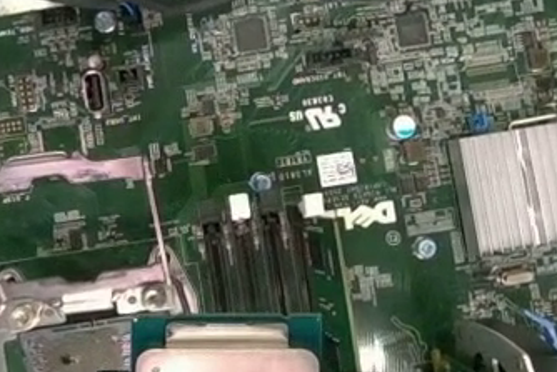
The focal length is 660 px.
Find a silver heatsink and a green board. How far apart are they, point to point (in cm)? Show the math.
Silver heatsink: pixel (526, 180), depth ≈ 22.7 cm
Green board: pixel (287, 85), depth ≈ 24.0 cm
Offset in the image plane ≈ 8.7 cm
Depth offset = 24.0 − 22.7 = 1.3 cm
Straight-line distance = √(offset in the image plane² + depth offset²) = √(8.7² + 1.3²) = 8.8 cm
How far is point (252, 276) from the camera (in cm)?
23.1
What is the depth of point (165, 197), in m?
0.239
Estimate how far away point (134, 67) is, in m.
0.237
